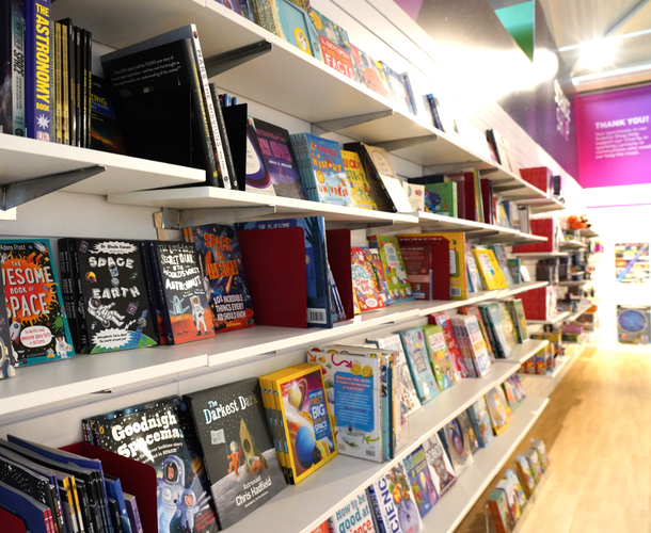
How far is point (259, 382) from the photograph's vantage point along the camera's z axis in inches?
59.2

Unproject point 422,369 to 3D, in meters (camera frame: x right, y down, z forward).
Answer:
(0.46, 0.49, 2.34)

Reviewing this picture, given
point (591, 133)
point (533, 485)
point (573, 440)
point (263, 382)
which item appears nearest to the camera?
point (263, 382)

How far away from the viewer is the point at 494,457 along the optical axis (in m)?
2.60

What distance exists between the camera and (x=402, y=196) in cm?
203

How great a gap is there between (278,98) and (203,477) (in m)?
1.13

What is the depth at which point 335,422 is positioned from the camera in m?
1.65

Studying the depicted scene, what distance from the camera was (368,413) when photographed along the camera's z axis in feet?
5.16

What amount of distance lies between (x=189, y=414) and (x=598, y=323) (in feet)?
29.9

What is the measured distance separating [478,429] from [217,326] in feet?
6.49

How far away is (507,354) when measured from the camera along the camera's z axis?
3221 millimetres

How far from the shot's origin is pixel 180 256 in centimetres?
124

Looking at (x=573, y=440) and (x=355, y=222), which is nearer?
(x=355, y=222)

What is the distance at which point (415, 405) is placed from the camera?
7.01ft

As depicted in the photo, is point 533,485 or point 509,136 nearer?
point 533,485

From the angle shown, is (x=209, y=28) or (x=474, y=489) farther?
(x=474, y=489)

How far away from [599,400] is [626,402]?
27 centimetres

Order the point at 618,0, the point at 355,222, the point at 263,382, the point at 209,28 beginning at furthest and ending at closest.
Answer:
the point at 618,0 > the point at 355,222 > the point at 263,382 > the point at 209,28

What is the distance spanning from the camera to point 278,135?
5.10 feet

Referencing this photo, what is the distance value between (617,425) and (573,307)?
1.98m

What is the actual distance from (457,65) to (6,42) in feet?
10.3

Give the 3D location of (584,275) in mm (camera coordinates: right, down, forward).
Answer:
(3645, 128, 6980)

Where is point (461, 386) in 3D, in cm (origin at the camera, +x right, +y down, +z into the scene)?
(70, 62, 254)
